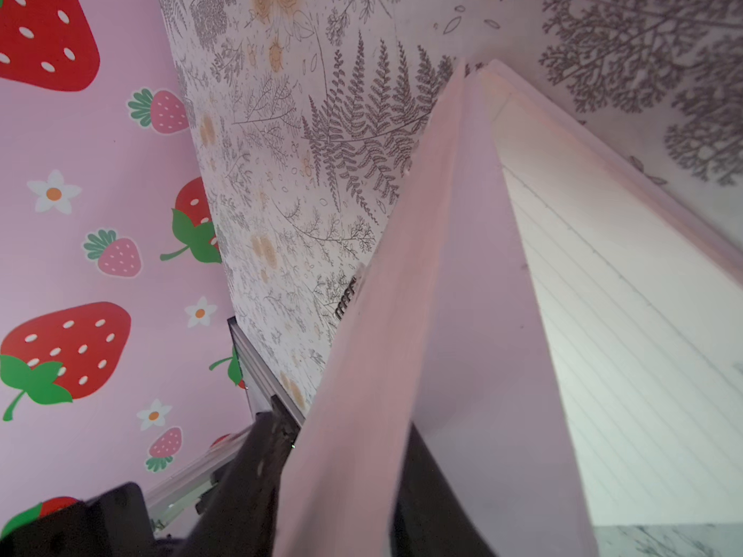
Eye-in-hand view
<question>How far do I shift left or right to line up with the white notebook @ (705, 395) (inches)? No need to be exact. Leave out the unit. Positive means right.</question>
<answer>5</answer>
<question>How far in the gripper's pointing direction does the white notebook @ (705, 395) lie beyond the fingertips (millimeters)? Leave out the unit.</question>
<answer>17</answer>
